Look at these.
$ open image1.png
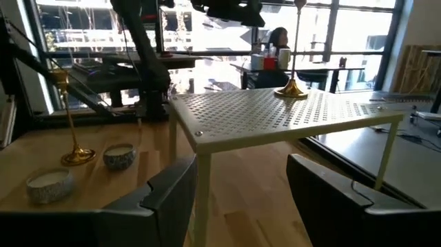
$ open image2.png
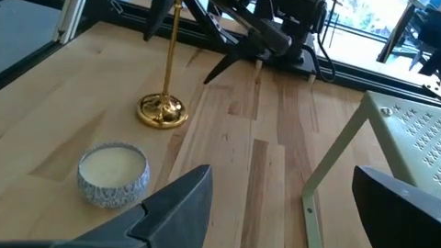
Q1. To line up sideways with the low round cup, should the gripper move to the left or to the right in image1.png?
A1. left

